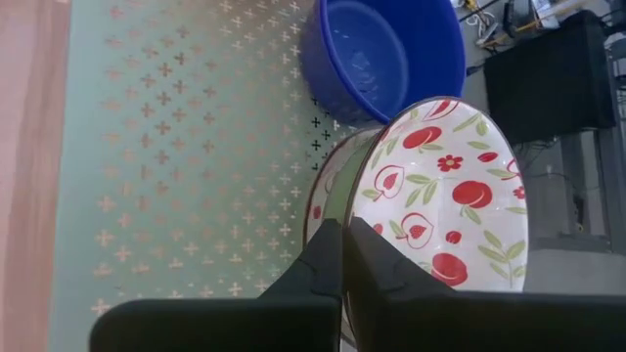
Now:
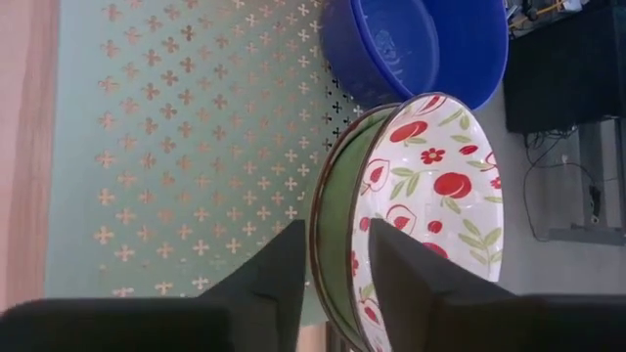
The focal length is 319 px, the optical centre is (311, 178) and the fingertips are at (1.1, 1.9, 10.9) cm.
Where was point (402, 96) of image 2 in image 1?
[369, 112]
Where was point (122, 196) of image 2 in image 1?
[121, 202]
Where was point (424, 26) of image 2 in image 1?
[394, 46]
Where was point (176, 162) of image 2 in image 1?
[169, 173]
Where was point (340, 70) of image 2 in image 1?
[319, 90]
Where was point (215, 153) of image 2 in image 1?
[205, 164]
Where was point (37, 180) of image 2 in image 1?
[35, 191]
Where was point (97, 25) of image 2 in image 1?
[101, 54]
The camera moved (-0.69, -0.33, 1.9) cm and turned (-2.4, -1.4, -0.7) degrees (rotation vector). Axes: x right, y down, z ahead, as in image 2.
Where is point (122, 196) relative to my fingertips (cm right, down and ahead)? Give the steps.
Same point in image 1: (121, 202)
Lens distortion: small, but there's too little parallax to triangulate reliably
Estimated depth ≈ 13.3 cm
Right of the camera = (x − centre x) × depth ÷ focal length = (122 − 311) × 13.3 ÷ 319 = -7.9 cm
Down from the camera = (y − centre y) × depth ÷ focal length = (196 − 178) × 13.3 ÷ 319 = 0.8 cm
Offset = (right, down, depth) − fingertips = (-7.9, 0.8, 13.3) − (1.1, 1.9, 10.9) = (-9.0, -1.1, 2.4) cm
Between the fingers? no
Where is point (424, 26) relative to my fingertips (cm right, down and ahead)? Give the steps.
Same point in image 1: (394, 46)
Lens distortion: small
Corrected for the turn = (394, 46) rotated by (2.4, 1.4, 0.7) degrees = (406, 30)
Shift in x = 406 − 424 = -18 px
Pixels from centre = 406 − 311 = 95 px
Depth = (focal length × move right − pixels from centre × move ahead) ÷ shift = (319 × (-0.69) − 95 × 1.9) ÷ (-18) = (-220.11 − 180.5) ÷ (-18) = -400.61 ÷ (-18) = 22.3 cm
Right of the camera ≈ 8.0 cm
Down from the camera ≈ -10.7 cm
Offset = (right, down, depth) − fingertips = (8.0, -10.7, 22.3) − (1.1, 1.9, 10.9) = (6.9, -12.6, 11.4) cm
Between the fingers? no
